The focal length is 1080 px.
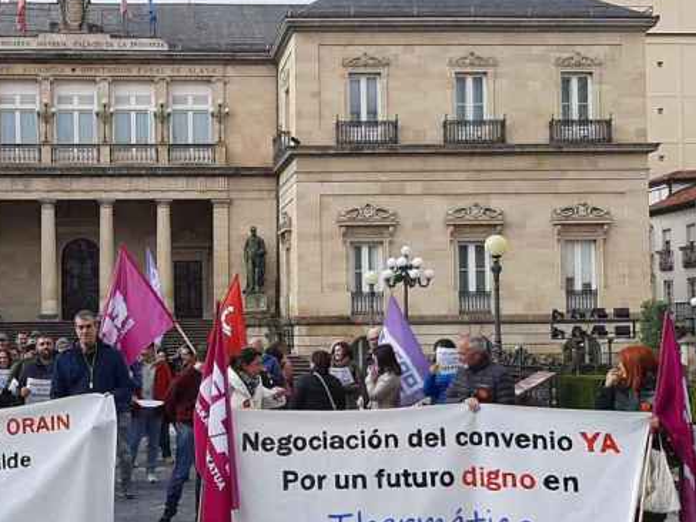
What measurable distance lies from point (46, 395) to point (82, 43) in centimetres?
2904

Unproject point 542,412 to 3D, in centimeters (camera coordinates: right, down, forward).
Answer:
(160, 127, 922)

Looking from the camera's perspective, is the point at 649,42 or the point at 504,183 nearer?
the point at 504,183

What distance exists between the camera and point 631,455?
9200 mm

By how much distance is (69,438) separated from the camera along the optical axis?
368 inches

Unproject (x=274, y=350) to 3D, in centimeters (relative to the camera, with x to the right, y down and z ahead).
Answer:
(-111, 135, 1641)

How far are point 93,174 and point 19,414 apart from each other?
3061cm

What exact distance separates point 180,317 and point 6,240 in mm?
7456

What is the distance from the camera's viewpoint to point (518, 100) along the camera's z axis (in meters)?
37.9

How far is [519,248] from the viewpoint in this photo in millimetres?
37429

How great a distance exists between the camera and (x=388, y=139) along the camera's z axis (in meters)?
36.9

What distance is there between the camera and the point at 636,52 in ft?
127

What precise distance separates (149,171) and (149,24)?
272 inches

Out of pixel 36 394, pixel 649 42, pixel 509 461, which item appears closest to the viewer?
pixel 509 461

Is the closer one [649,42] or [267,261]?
[267,261]

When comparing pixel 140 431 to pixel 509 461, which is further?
pixel 140 431

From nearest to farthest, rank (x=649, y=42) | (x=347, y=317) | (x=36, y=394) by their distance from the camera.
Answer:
1. (x=36, y=394)
2. (x=347, y=317)
3. (x=649, y=42)

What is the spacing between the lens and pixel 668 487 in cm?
909

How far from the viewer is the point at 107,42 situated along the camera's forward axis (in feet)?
130

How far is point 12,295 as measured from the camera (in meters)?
41.0

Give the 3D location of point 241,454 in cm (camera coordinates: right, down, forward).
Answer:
(-89, 163, 902)

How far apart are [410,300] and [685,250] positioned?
27049 millimetres

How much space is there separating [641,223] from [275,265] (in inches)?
498
